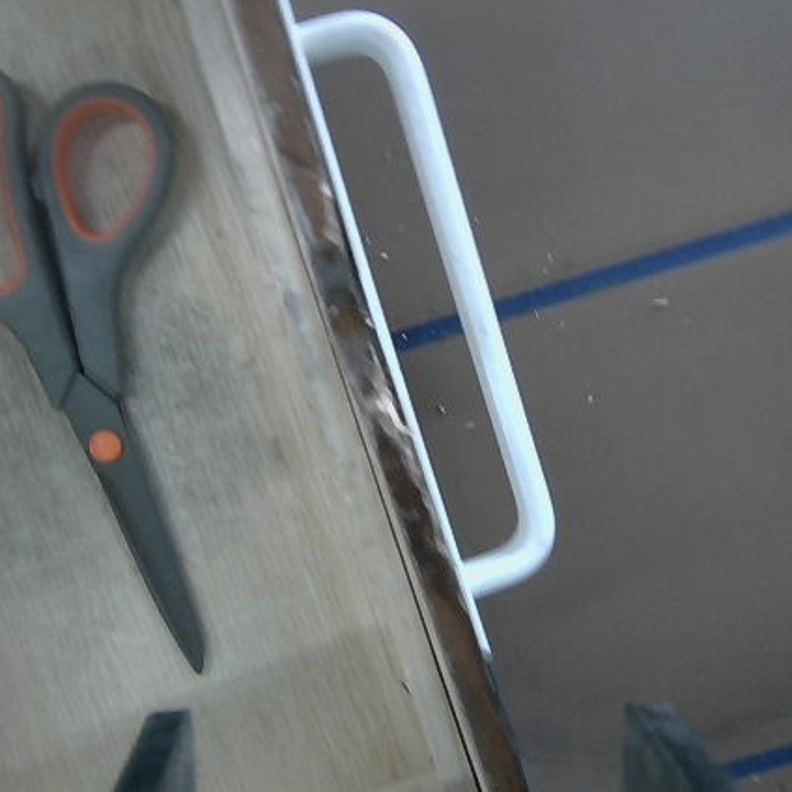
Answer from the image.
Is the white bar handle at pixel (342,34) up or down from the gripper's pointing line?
up
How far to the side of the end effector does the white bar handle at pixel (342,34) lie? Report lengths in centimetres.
left by 1.2
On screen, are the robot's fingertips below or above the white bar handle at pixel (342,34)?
below
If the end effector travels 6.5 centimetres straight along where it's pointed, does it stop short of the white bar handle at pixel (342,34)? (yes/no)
yes
